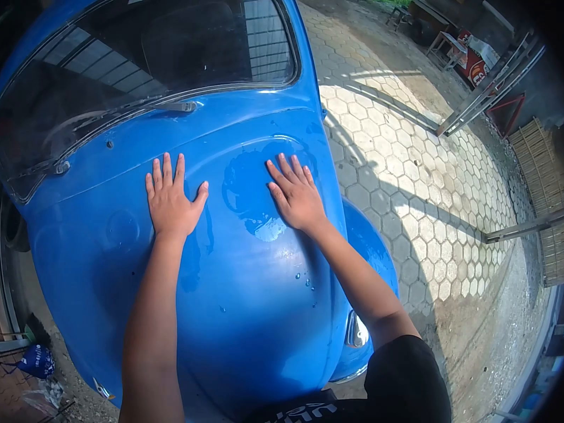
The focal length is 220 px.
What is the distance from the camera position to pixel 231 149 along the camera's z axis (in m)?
0.469

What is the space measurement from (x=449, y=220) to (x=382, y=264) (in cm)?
164.9

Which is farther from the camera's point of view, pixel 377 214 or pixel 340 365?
pixel 377 214

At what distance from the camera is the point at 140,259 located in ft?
1.235

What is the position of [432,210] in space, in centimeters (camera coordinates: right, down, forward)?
(140.8, -2.2, 166.3)

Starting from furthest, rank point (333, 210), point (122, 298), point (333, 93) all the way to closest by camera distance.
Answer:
point (333, 93), point (333, 210), point (122, 298)

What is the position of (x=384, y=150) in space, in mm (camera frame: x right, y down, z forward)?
(906, -535, 1701)

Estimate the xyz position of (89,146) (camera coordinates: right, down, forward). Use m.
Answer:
(-0.494, -0.180, 0.376)

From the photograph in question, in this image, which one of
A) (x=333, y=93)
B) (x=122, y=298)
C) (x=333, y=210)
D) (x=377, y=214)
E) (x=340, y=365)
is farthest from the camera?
(x=333, y=93)

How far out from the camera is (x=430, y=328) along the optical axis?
4.549 ft

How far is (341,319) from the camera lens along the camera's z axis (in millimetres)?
531

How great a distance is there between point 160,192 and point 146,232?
91 millimetres

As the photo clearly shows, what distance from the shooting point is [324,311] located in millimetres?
495

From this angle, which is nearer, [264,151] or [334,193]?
[264,151]

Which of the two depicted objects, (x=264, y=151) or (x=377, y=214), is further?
(x=377, y=214)

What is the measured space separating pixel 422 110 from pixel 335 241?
8.205 ft

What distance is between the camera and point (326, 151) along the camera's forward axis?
1.894 feet

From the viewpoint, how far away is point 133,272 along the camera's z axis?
0.369m

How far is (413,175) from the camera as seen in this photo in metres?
1.685

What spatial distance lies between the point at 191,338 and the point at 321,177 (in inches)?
19.42

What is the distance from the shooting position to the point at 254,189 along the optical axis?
468 mm

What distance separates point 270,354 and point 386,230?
1358 millimetres

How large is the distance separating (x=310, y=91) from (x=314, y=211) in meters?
0.366
